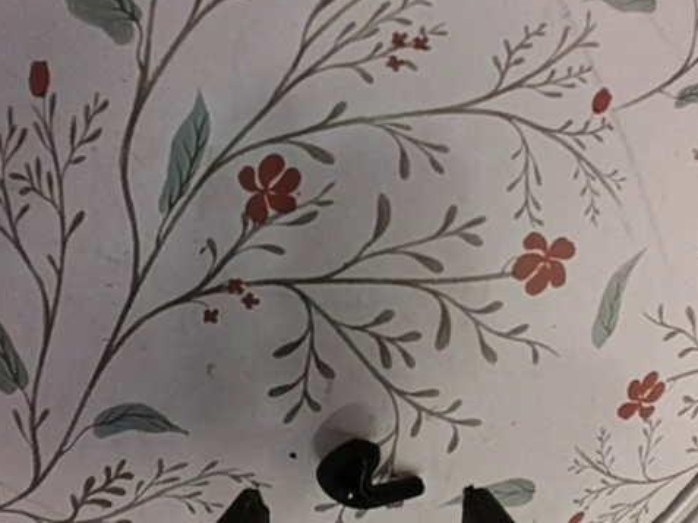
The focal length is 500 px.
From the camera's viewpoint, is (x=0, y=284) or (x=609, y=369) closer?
(x=0, y=284)

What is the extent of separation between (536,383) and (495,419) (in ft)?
0.051

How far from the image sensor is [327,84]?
11.2cm

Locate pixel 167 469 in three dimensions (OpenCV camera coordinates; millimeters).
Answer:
(-50, 57, 124)

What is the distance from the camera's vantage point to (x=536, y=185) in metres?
0.123

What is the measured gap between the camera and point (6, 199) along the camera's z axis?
0.351ft

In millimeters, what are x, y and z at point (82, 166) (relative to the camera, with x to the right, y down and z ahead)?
(-65, -23, 109)

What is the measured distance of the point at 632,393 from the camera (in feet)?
0.454

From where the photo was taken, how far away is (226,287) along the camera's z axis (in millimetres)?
118

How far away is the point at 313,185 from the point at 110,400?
0.078 m

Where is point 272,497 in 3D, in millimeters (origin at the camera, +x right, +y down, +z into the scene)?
(-22, 66, 129)

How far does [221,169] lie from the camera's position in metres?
0.113

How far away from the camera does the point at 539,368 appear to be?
13.2 cm

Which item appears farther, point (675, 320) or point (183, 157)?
point (675, 320)

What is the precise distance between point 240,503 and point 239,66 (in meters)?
0.094

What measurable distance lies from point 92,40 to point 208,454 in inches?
4.36

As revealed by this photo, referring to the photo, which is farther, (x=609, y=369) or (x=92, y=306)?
(x=609, y=369)

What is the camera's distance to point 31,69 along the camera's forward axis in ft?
0.336

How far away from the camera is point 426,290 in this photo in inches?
4.88

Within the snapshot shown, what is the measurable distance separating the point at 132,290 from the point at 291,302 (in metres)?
0.040

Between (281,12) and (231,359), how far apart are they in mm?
85
